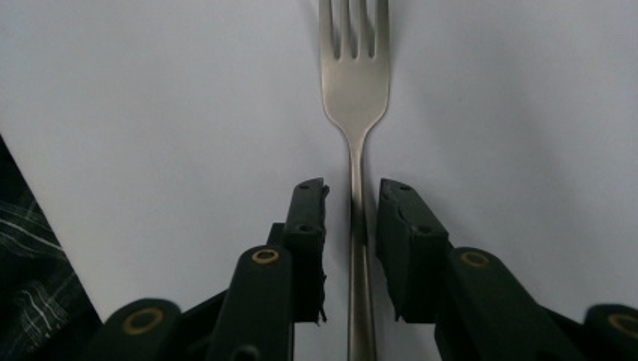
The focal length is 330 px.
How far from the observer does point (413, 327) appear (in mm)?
104

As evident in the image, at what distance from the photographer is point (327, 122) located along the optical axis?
11.7 cm

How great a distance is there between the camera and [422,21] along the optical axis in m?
0.113

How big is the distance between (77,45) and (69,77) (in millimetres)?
12

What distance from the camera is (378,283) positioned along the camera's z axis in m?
0.098

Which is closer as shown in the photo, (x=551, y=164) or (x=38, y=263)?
(x=551, y=164)

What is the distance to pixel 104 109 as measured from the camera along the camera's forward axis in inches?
4.93

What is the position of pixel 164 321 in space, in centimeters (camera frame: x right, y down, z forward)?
(-2.6, 2.4, 5.5)

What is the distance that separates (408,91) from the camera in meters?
0.114

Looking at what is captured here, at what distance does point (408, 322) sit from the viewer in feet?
0.244

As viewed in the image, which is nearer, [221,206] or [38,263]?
[221,206]

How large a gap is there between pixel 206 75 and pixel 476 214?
0.357 ft

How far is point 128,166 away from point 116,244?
0.031 metres

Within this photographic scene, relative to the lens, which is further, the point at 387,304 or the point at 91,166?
the point at 91,166

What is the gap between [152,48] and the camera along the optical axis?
12.2 centimetres

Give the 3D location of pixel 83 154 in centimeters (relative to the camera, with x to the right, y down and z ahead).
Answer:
(-9.2, -1.0, 12.7)

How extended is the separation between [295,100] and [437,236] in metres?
0.072

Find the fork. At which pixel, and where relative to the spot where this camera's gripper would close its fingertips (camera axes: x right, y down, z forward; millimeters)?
(354, 83), offset (4, -41, 3)
